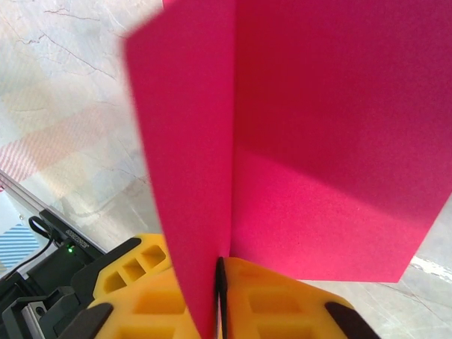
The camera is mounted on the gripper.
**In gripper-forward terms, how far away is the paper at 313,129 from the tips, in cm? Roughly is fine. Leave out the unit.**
2

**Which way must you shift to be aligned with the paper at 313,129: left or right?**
right

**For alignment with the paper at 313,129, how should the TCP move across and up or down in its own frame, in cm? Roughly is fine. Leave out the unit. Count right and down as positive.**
[3, -4]

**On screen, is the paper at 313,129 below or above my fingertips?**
above

